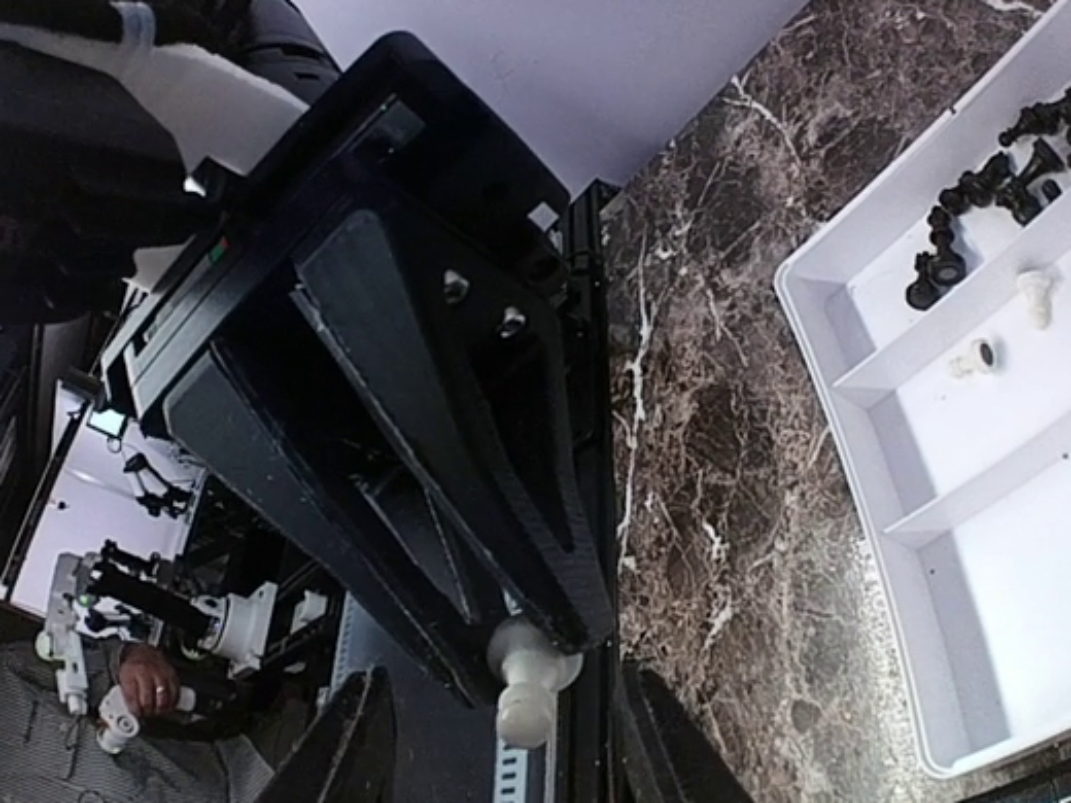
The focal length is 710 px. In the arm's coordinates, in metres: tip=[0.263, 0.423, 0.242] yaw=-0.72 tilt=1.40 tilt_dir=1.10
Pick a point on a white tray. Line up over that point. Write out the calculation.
White tray: at (1016, 489)
Where the gripper would land: (526, 708)
Offset right in the picture ≈ 0.040 m
Offset up in the picture ≈ 0.096 m
Picture right, in the arm's axes = (cos(yaw), sin(yaw)) = (cos(-0.72), sin(-0.72)) = (0.752, -0.659)
Picture up, in the arm's axes = (-sin(yaw), cos(yaw)) = (0.659, 0.752)
Move = offset right * picture right + offset up * picture up = 0.040 * (0.752, -0.659) + 0.096 * (0.659, 0.752) = (0.093, 0.046) m
Target = tip + move = (0.263, 0.423) + (0.093, 0.046) = (0.356, 0.469) m
Length of the move = sqrt(0.093^2 + 0.046^2) = 0.104 m
Already lined up (within 0.02 m)? 0.104 >= 0.02, so no
